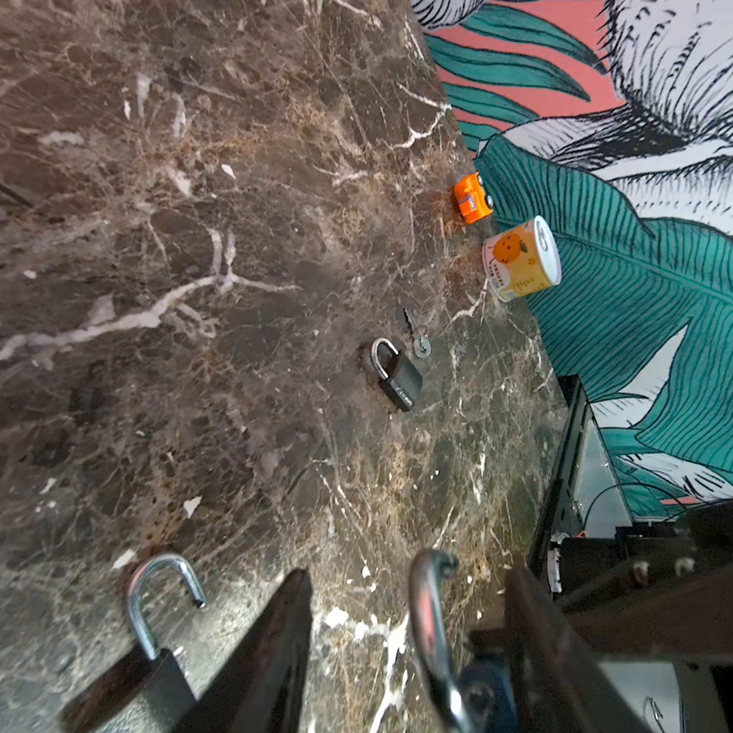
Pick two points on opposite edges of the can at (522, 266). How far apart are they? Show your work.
True size ≈ 7.0 cm
Edges: (510, 229), (532, 293)
Size in the image = √((532 - 510)² + (293 - 229)²) = 68 px
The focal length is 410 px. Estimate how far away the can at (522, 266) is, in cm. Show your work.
Depth = focal length × true size / size in the image = 410 × 7.0 / 68 = 42.2 cm
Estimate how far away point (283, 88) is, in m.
0.277
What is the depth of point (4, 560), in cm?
13.0
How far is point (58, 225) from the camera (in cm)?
16.1
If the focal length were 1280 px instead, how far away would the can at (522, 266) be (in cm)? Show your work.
Depth = focal length × true size / size in the image = 1280 × 7.0 / 68 = 131.8 cm
